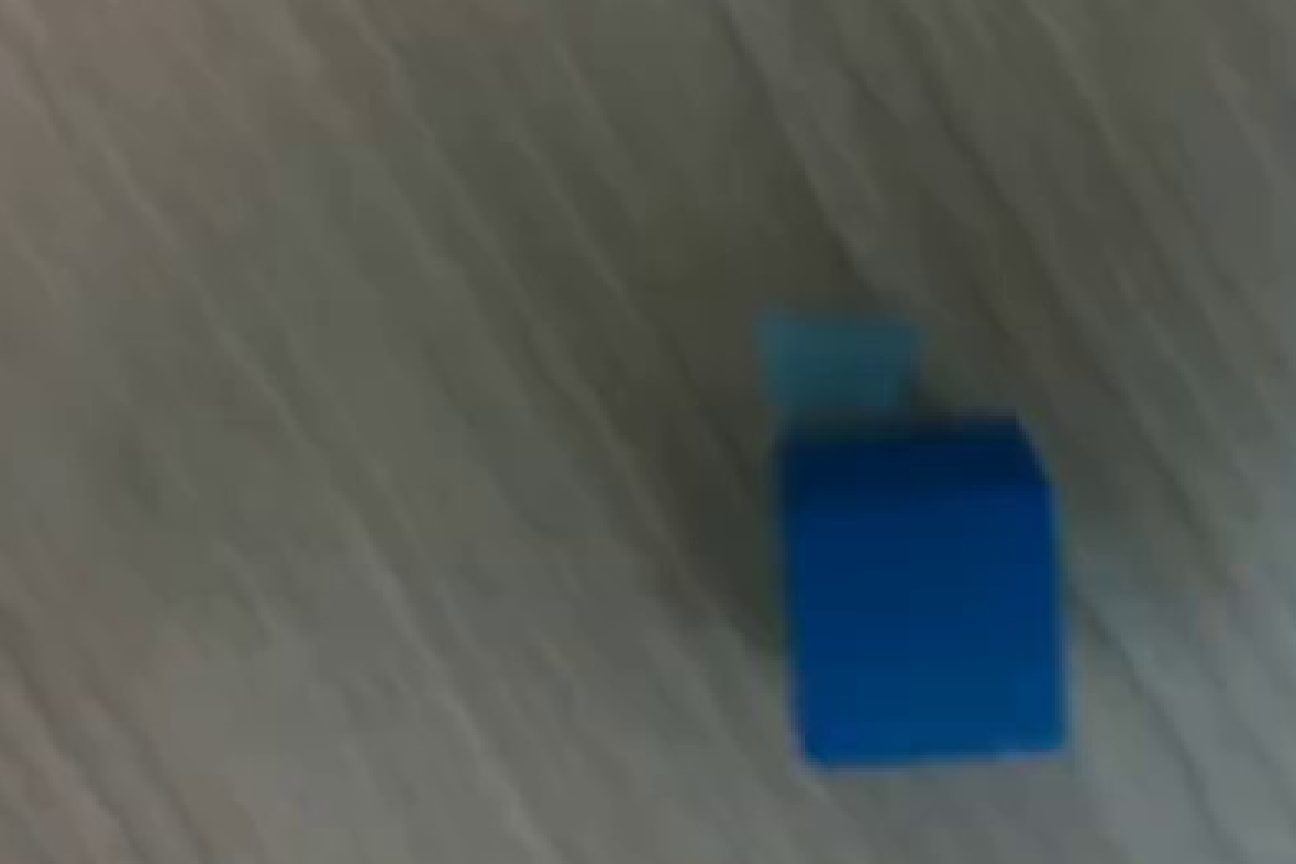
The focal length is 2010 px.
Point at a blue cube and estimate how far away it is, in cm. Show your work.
Position in the image: (918, 532)
Endpoints: (789, 602), (1055, 583)
Size in the image = sqrt((1055 - 789)^2 + (602 - 583)^2) = 267 px
Physical size: about 2.4 cm
Depth = focal length * physical size / size in the image = 2010 * 2.4 / 267 = 18.1 cm
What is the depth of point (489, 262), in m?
0.204
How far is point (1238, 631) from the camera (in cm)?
21.2
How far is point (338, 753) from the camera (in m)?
0.214
